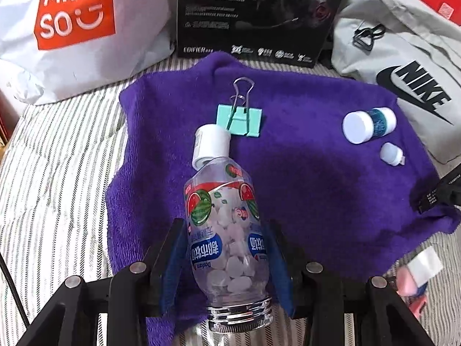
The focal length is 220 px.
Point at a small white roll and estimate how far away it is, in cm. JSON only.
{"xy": [211, 147], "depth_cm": 17.0}
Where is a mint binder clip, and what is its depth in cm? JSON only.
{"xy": [239, 121], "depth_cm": 20.7}
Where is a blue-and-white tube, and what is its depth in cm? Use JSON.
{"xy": [367, 126], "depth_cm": 20.3}
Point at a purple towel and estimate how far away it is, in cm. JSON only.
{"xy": [319, 177], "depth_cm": 20.0}
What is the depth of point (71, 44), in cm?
15.1
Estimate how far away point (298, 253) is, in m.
0.081
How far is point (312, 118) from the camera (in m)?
0.240
